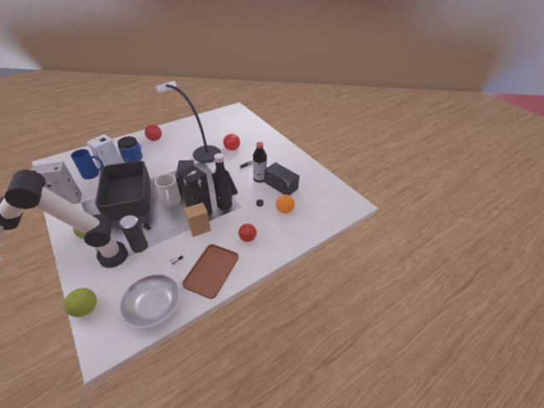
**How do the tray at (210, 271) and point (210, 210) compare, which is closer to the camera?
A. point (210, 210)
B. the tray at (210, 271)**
B

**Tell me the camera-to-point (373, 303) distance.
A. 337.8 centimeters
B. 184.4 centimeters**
B

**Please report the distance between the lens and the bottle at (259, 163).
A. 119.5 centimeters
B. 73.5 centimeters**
A

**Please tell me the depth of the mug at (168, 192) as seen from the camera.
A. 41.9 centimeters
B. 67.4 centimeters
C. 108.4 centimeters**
C

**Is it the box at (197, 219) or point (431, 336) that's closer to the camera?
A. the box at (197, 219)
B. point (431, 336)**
A

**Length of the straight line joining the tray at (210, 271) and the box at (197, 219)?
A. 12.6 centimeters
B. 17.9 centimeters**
B

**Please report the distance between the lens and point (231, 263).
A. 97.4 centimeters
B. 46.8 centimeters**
A

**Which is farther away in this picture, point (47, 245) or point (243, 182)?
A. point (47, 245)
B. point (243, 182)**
A

